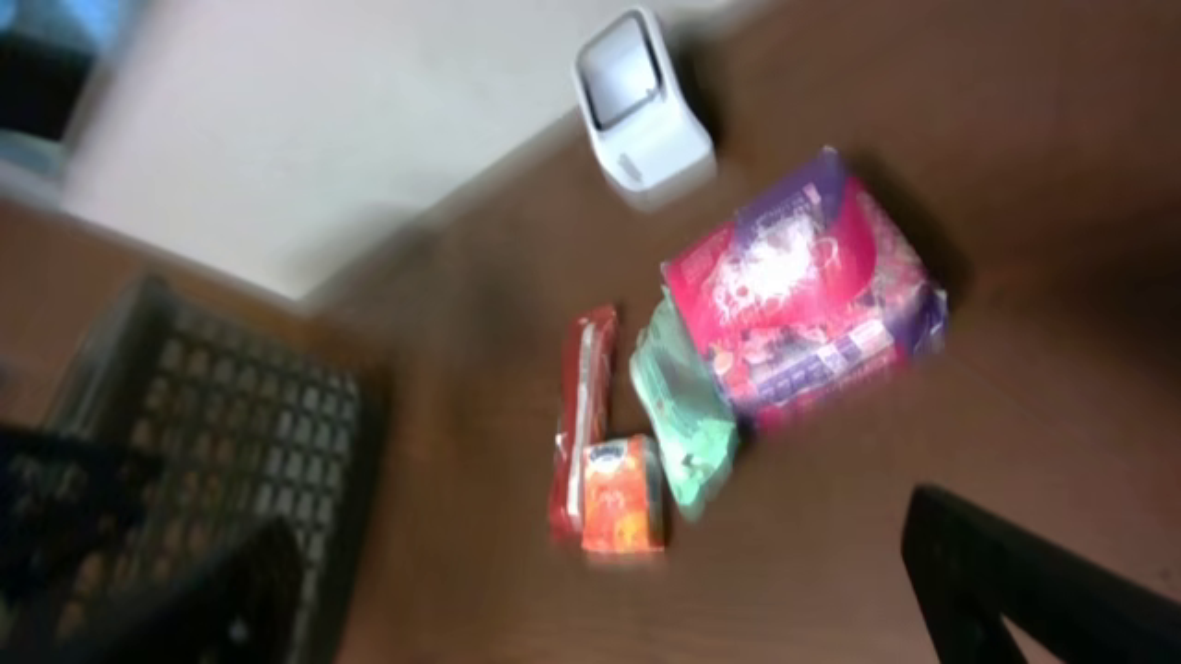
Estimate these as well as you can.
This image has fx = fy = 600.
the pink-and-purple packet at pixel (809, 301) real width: 12.0cm
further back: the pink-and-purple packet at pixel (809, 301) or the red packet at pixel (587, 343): The red packet
